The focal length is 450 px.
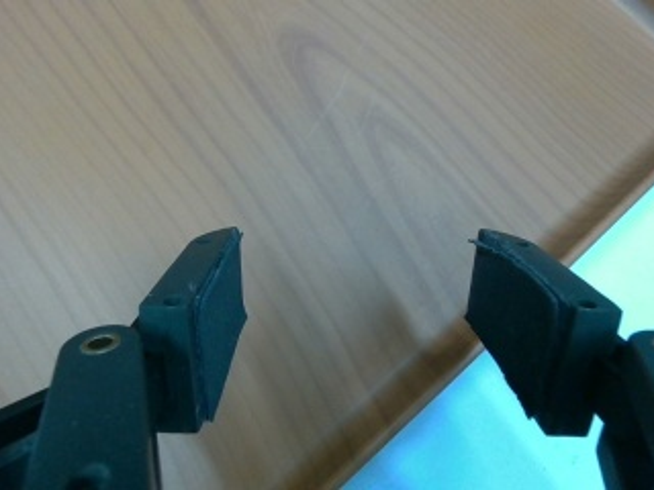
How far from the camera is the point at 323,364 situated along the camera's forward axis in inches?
4.82

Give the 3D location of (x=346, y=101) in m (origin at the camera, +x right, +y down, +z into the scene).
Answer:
(0.006, -0.047, 0.146)

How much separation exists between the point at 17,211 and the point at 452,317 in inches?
5.10

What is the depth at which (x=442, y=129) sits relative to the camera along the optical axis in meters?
0.15

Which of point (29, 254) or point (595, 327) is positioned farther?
point (29, 254)

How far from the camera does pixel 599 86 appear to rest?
158 mm

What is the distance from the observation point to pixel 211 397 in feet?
0.25

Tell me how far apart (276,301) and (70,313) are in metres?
0.06

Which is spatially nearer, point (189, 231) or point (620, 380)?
point (620, 380)

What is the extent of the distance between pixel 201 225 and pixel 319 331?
0.05 meters

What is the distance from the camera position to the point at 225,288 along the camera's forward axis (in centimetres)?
8.5

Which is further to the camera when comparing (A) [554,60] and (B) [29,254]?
(A) [554,60]

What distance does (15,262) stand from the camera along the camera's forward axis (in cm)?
12.2

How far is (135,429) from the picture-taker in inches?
2.01

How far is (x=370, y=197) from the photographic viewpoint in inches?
5.40

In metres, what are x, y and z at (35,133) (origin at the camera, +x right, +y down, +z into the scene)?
(-0.089, -0.034, 0.132)

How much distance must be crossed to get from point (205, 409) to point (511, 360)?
5.6 centimetres

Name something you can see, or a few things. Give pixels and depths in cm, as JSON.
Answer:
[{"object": "tray", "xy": [195, 123], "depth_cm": 13.8}]
